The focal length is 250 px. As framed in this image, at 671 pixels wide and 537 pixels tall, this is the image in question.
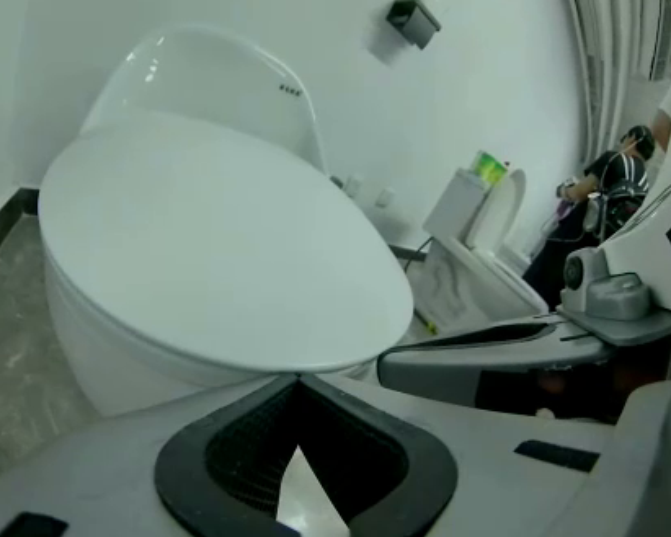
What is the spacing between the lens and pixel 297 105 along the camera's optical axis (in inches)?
16.99

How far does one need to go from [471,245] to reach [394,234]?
0.549m

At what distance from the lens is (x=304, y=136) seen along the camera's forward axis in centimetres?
46.0

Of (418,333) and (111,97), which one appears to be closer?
(111,97)

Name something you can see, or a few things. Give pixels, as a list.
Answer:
- toilet (98, 346)

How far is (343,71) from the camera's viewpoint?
0.715 meters

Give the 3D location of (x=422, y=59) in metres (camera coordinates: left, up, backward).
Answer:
(-0.391, 0.848, -0.817)

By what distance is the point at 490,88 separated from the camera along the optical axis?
1116 millimetres

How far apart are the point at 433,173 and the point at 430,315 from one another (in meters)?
0.784

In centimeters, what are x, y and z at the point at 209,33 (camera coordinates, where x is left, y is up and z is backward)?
(19.5, 39.8, -27.5)

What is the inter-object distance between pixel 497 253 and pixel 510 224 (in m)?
0.178

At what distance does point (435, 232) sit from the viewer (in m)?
1.113

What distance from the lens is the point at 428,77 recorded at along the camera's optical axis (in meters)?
0.893

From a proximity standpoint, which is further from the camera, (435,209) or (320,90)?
(435,209)

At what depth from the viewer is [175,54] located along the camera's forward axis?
257 millimetres

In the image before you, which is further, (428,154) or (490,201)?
(428,154)

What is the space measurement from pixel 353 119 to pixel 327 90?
0.166 meters

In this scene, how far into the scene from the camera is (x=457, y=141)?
4.142ft
